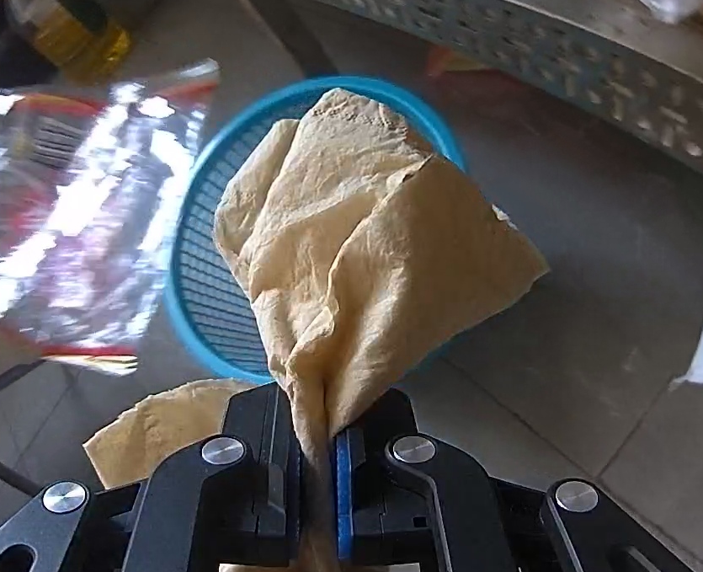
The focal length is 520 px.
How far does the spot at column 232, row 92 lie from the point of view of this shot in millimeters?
The spot at column 232, row 92 is at a depth of 756mm.

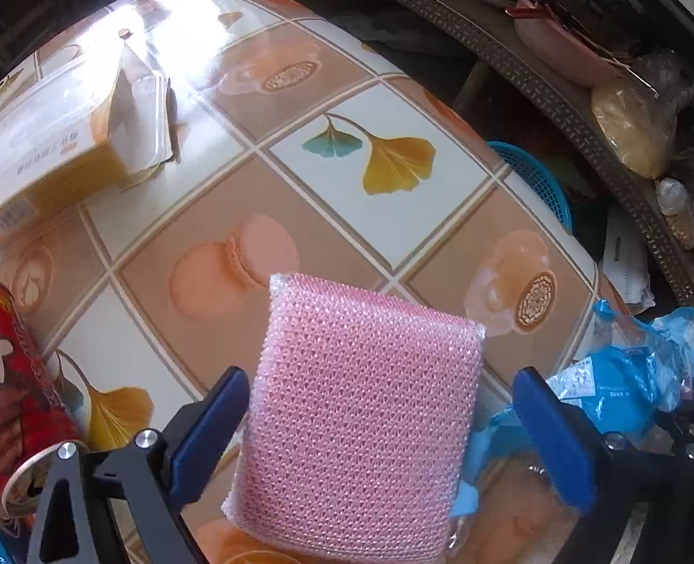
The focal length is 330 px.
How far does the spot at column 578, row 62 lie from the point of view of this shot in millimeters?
The spot at column 578, row 62 is at a depth of 351mm.

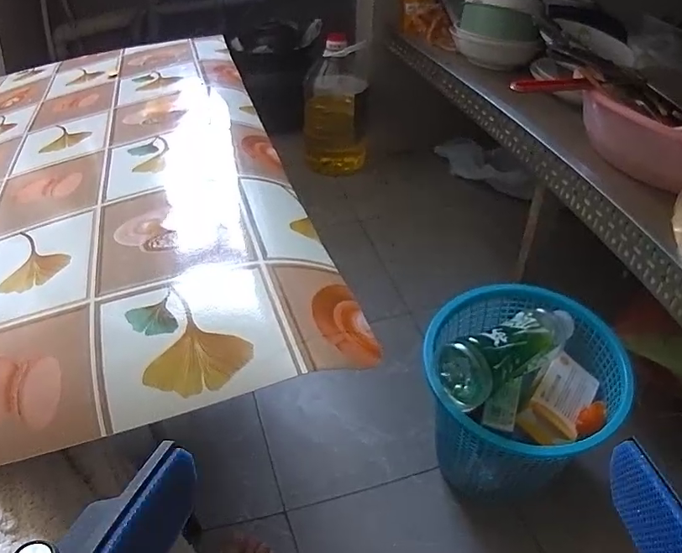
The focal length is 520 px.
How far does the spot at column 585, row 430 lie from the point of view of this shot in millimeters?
The spot at column 585, row 430 is at a depth of 519mm.

